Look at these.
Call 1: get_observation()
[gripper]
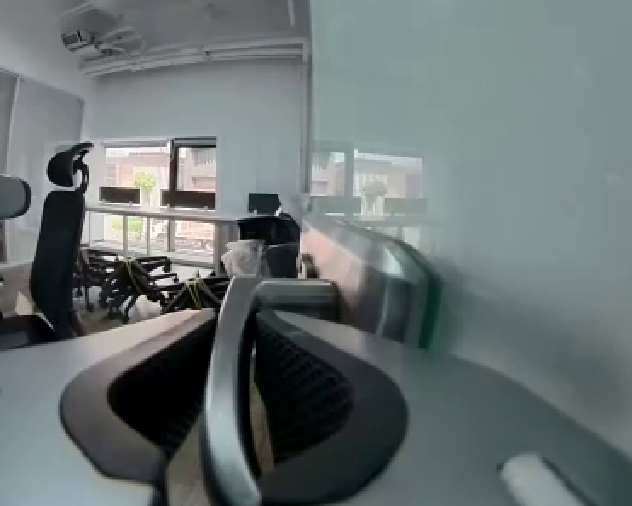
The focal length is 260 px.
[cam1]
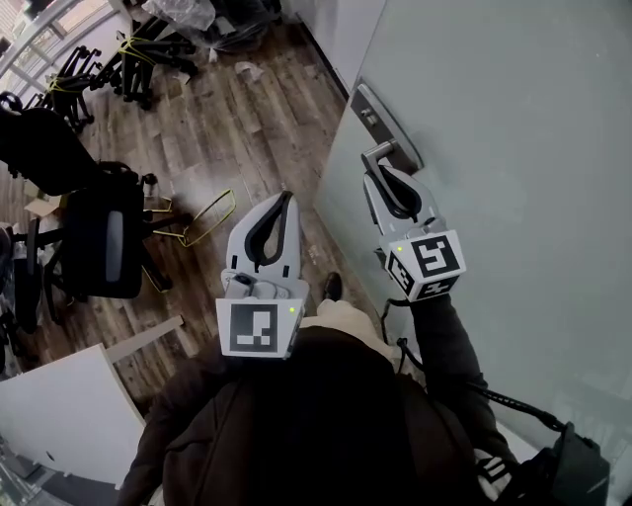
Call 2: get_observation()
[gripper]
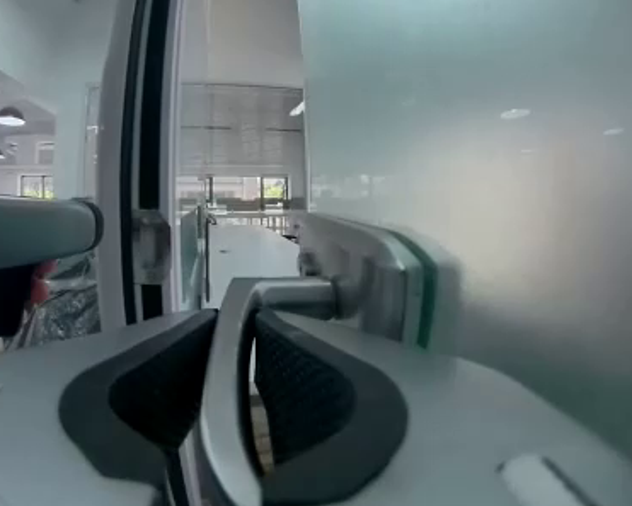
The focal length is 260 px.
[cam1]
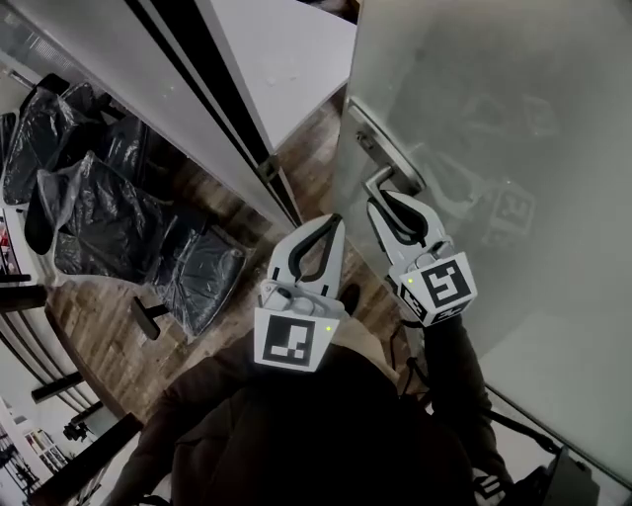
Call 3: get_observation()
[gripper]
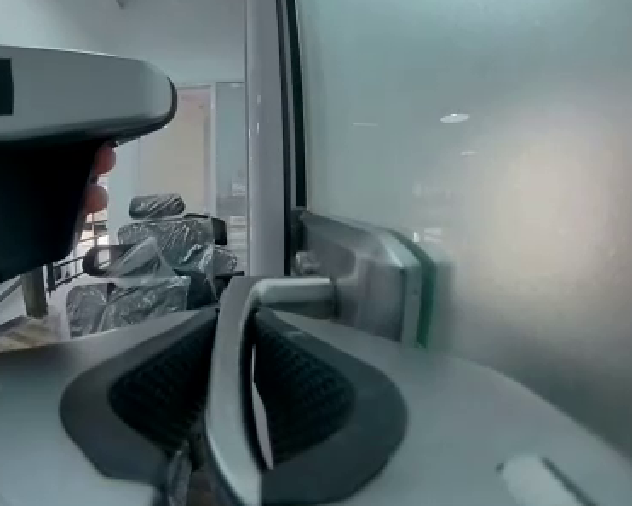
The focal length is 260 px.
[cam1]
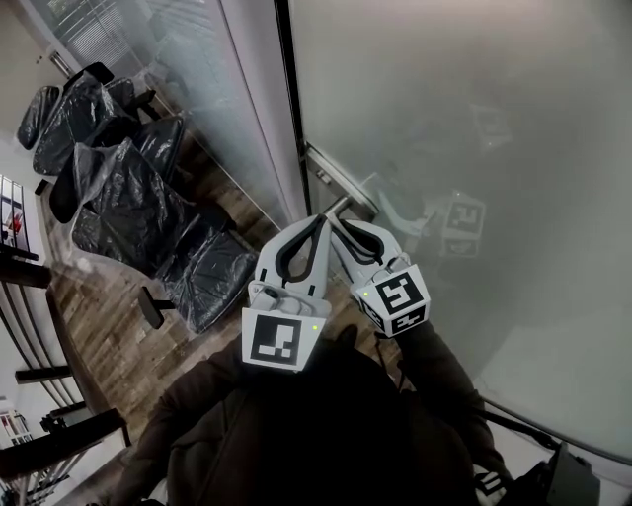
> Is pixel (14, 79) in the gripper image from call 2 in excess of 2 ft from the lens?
yes
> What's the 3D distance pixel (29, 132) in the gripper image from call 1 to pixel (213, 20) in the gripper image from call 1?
roughly 10 ft
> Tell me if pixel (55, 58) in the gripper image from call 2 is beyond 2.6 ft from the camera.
yes
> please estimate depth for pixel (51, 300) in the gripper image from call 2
2 ft from the camera.
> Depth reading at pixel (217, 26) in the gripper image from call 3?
Looks like 7 ft.
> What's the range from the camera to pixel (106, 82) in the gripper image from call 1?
Pixel (106, 82) in the gripper image from call 1 sits about 9 ft away.
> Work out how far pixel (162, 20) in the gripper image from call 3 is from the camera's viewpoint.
Close to 7 ft.
